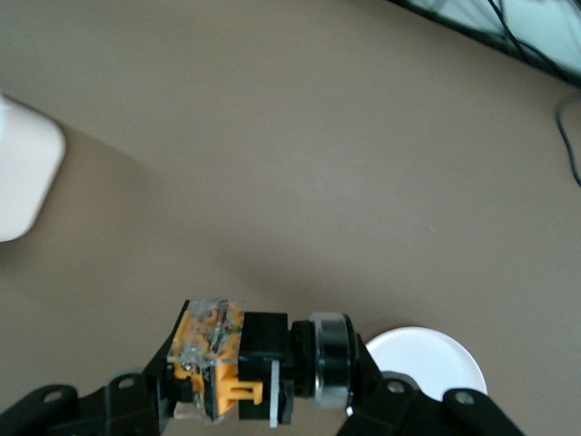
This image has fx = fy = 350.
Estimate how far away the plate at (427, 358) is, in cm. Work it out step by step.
True size ≈ 16.0 cm
Edges: (379, 334), (488, 392)
Apparent size = sqrt((488 - 379)^2 + (392 - 334)^2) = 123 px
Depth = focal length * true size / apparent size = 350 * 16.0 / 123 = 45.5 cm
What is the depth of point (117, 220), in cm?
52.7
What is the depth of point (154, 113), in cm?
52.6
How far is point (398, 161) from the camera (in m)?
0.494
